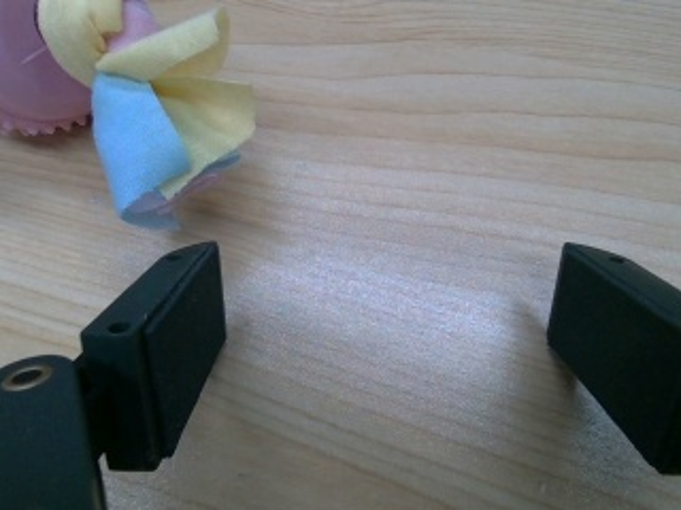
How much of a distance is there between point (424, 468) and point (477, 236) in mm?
55

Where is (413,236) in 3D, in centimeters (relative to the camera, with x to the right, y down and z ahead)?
(1.8, -0.4, 11.4)

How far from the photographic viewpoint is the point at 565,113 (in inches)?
5.21

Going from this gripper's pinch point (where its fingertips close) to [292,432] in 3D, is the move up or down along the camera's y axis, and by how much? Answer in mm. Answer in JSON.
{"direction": "down", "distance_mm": 29}

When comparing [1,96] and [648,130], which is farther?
[648,130]

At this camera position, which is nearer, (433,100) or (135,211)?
(135,211)

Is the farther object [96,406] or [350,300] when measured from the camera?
[350,300]

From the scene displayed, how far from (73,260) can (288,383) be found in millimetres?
62

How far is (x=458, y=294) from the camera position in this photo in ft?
0.350

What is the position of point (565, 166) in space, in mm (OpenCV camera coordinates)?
(61, -24, 123)

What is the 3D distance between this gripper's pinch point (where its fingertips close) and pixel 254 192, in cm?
4.1

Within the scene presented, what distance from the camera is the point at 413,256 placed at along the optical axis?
11.2 centimetres

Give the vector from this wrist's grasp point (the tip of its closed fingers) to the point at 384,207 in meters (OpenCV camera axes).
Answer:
(0.000, -0.019, 0.006)

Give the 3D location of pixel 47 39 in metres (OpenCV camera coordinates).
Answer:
(-0.060, -0.045, 0.096)

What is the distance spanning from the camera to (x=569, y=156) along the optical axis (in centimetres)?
12.5

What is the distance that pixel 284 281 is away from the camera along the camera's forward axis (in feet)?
0.358

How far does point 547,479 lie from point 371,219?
68mm

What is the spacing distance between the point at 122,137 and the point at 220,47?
2.6cm

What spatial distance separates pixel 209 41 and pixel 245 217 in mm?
44

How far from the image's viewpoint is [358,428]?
93 millimetres

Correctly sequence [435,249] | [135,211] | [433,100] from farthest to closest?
[433,100], [435,249], [135,211]

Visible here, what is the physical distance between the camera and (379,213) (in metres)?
0.118

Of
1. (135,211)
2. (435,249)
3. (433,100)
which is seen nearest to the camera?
(135,211)

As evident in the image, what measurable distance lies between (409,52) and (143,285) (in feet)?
0.375

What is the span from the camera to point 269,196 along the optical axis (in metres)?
0.121

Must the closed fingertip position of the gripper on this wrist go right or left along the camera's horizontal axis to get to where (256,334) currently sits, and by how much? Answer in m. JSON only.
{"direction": "left", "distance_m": 0.029}

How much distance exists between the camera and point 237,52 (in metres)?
0.147
